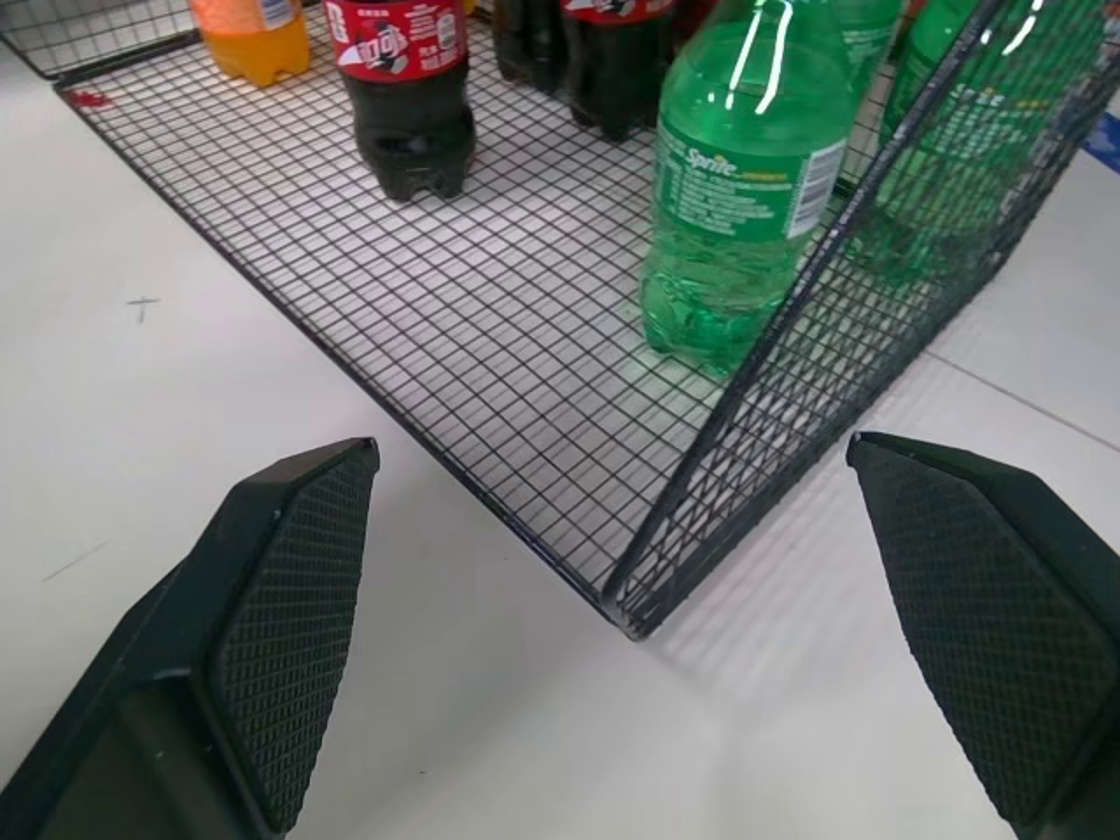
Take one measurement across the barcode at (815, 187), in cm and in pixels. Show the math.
True size ≈ 2.9 cm
Edge pixels: (800, 233), (829, 147)
Size in the image = √((829 − 800)² + (233 − 147)²) = 91 px
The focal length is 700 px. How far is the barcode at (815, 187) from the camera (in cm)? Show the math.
Distance = focal length × true size ÷ size in the image = 700 × 2.9 ÷ 91 = 22.3 cm
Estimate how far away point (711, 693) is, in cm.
20.9
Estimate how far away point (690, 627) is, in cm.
22.1
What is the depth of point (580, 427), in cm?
27.2
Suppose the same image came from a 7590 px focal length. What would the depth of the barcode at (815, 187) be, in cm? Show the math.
Distance = focal length × true size ÷ size in the image = 7590 × 2.9 ÷ 91 = 241.9 cm
